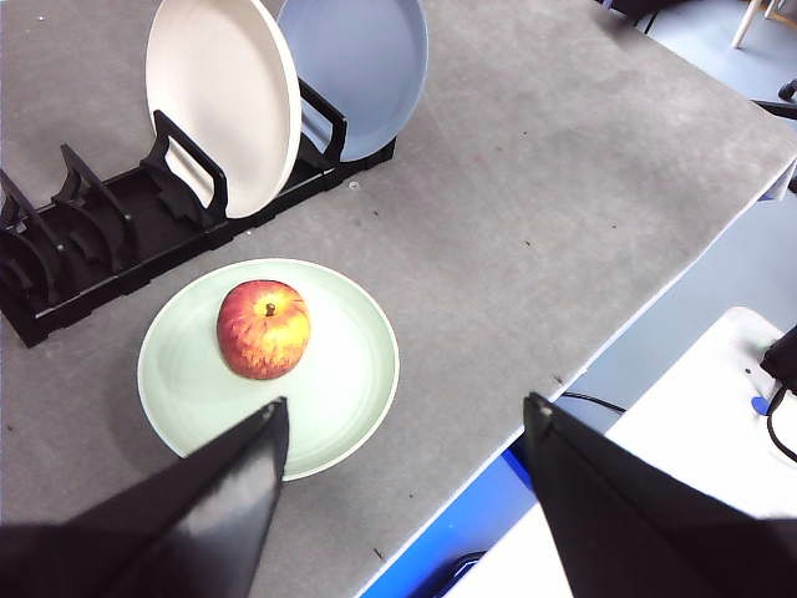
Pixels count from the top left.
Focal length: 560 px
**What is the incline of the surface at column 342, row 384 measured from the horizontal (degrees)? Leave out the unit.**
3

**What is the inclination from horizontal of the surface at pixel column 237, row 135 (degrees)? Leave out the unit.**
65

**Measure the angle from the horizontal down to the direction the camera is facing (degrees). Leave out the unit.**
55

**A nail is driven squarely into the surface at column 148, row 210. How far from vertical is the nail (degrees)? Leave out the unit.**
1

